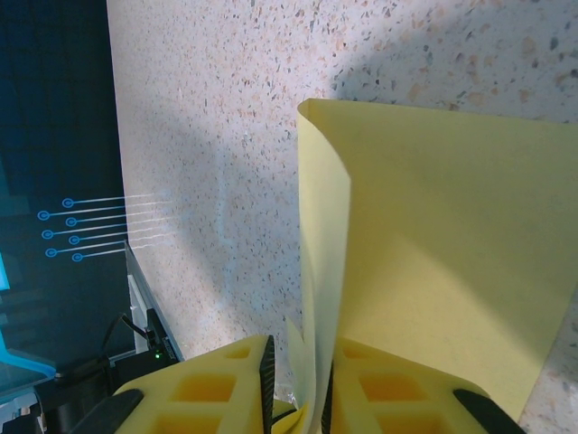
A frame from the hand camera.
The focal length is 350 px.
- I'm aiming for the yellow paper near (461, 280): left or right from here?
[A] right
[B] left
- A
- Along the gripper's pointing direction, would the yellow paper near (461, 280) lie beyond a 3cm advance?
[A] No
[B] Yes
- A
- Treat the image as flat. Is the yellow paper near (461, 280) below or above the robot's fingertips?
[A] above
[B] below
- A
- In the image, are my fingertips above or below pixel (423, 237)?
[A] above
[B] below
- B
